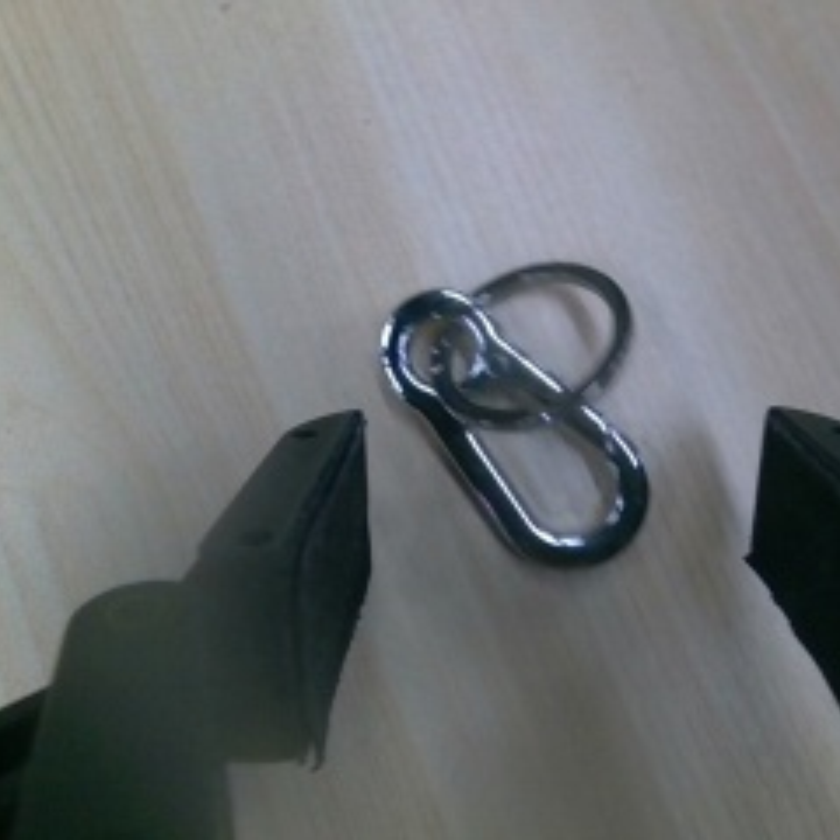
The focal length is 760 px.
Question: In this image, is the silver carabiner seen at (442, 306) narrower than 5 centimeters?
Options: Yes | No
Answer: Yes

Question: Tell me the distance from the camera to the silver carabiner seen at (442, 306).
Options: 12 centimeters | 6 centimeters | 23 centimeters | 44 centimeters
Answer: 12 centimeters

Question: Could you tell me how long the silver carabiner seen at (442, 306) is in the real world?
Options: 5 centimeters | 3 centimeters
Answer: 5 centimeters

